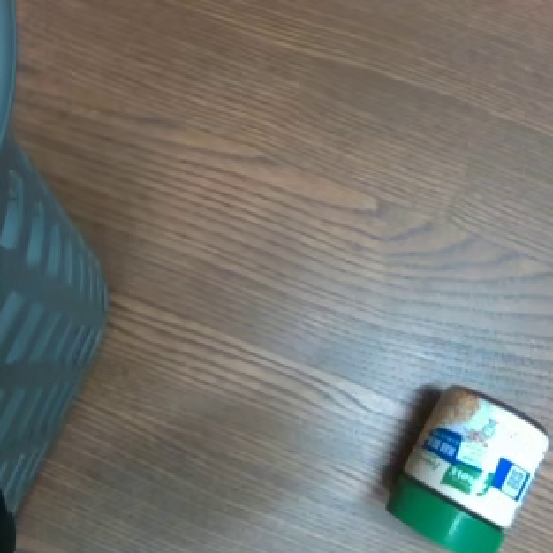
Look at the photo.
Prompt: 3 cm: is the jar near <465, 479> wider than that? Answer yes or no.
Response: Yes.

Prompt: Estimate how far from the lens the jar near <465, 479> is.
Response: 12.1 in.

